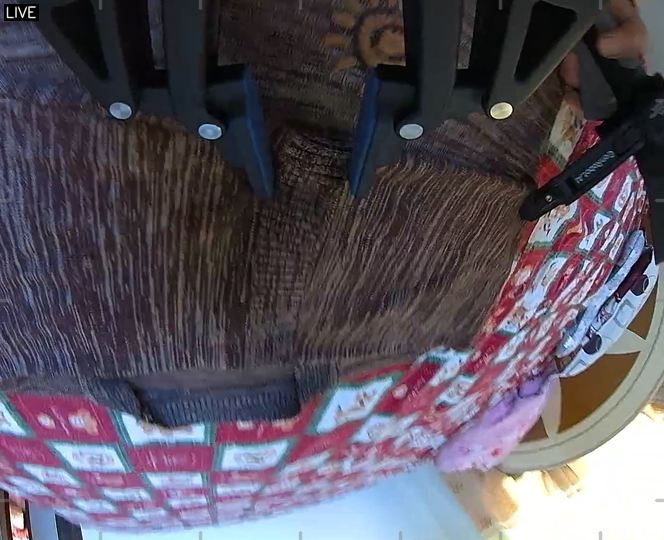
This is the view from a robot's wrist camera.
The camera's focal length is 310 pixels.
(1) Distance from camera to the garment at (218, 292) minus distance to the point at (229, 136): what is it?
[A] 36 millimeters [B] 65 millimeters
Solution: [B]
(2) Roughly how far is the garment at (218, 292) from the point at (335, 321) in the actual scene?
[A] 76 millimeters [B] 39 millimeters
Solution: [A]
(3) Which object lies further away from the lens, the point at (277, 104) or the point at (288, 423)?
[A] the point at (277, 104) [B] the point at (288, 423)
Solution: [B]
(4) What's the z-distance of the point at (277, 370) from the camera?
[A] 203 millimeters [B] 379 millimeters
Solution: [A]
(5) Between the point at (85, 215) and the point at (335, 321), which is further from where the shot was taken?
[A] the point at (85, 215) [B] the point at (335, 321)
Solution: [B]
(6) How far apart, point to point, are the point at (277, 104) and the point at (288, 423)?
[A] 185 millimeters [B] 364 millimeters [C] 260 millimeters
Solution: [C]
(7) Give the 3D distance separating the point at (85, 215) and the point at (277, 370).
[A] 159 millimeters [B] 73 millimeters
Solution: [A]
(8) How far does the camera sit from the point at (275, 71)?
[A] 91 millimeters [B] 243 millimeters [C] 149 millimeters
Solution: [A]
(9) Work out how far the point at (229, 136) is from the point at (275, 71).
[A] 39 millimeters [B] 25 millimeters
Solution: [A]
